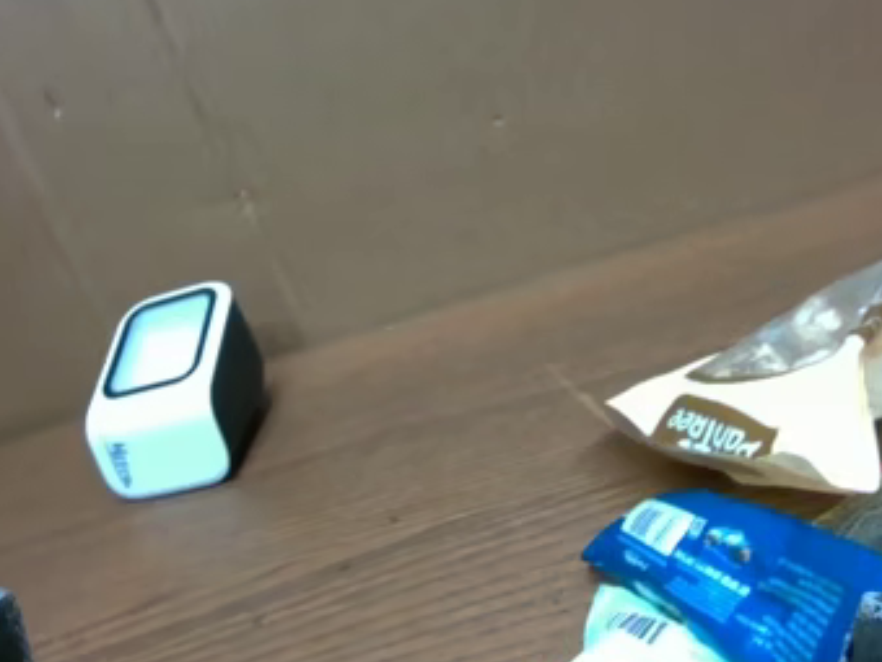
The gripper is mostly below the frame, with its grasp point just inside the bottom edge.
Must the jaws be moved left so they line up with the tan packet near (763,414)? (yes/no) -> No
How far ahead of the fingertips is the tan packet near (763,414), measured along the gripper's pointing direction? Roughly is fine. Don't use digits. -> Two hundred twenty-one millimetres
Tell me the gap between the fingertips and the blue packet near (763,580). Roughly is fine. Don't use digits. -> One hundred ninety millimetres
